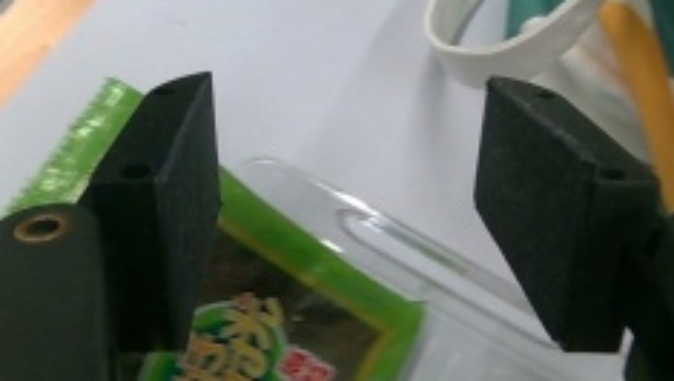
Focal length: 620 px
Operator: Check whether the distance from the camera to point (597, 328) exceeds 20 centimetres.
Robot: no
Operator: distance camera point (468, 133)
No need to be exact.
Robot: 30 centimetres
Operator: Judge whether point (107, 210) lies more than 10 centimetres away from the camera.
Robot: no
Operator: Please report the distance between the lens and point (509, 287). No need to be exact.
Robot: 27 centimetres
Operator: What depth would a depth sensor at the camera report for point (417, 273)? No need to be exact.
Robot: 27 centimetres
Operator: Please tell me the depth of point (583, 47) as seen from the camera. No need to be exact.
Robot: 27 centimetres
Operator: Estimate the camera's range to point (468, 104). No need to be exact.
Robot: 30 centimetres
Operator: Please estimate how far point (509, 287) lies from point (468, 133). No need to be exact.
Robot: 7 centimetres
